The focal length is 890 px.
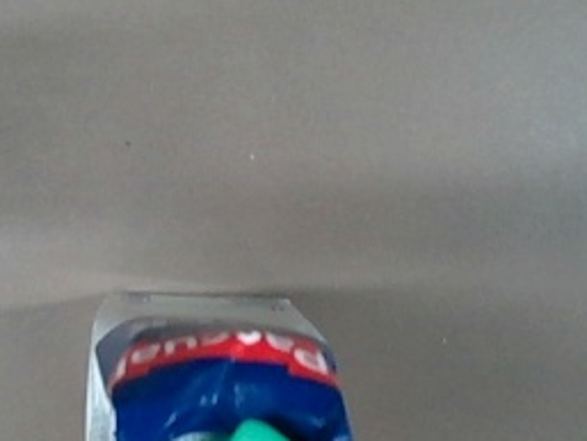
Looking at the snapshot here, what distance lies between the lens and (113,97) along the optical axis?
349 millimetres

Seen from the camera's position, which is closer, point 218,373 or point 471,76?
point 218,373

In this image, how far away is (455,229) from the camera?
37.3 cm

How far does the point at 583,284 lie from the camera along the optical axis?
1.255 feet

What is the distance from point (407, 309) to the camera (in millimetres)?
372

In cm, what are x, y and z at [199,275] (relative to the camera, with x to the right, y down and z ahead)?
(-3.8, 2.2, 35.8)

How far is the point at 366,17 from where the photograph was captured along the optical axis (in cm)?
36.3

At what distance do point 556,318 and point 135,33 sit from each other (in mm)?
208

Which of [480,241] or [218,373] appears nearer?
[218,373]

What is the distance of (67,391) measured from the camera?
35.2 cm

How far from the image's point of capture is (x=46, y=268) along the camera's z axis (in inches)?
13.72

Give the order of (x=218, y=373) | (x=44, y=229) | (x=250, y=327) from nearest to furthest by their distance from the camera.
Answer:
(x=218, y=373)
(x=250, y=327)
(x=44, y=229)

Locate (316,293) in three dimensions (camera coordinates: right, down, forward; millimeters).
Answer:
(9, 30, 366)

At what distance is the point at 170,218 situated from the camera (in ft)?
1.165

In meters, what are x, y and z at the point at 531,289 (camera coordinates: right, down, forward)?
(0.097, 0.029, 0.379)

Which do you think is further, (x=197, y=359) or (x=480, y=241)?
(x=480, y=241)

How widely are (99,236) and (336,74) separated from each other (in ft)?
0.375

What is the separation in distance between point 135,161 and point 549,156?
0.549ft

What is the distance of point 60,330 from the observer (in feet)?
1.150

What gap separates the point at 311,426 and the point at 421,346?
0.655 ft

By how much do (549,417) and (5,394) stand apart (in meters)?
0.229

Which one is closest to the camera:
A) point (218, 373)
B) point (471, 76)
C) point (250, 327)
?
point (218, 373)
